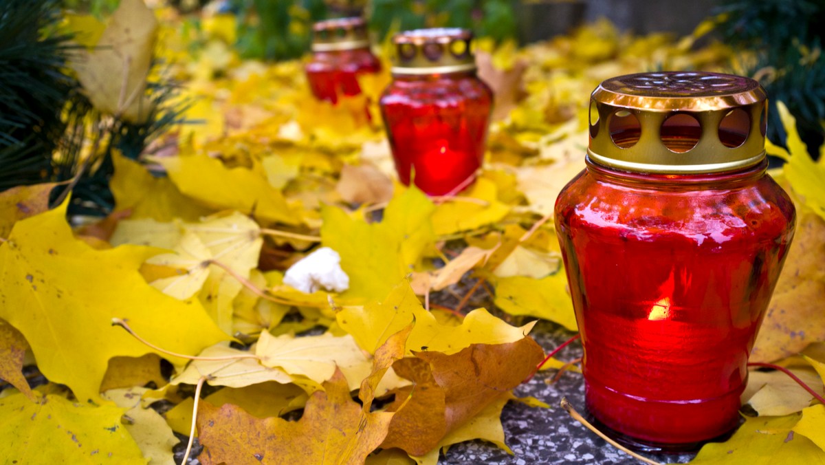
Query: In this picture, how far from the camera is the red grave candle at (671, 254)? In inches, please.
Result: 16.0 in
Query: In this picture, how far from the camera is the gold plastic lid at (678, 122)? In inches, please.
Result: 16.8 in
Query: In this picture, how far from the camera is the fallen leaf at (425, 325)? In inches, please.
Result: 17.3 in
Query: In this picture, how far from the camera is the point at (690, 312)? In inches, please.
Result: 16.4 in
